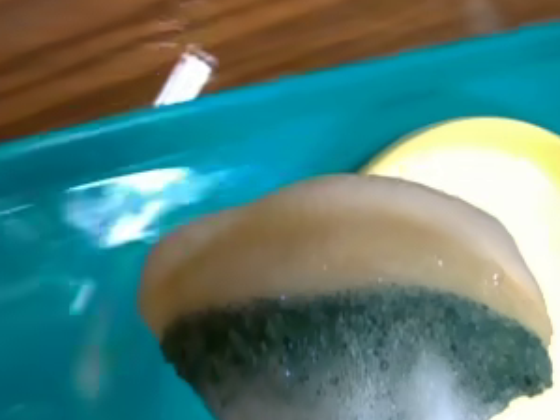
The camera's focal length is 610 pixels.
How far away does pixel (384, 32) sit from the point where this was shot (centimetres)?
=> 25
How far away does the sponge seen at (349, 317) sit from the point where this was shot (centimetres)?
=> 7
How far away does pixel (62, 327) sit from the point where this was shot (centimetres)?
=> 20
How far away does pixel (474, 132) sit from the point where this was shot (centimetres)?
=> 25
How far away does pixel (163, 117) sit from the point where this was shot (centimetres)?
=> 21
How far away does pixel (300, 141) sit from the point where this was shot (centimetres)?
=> 23
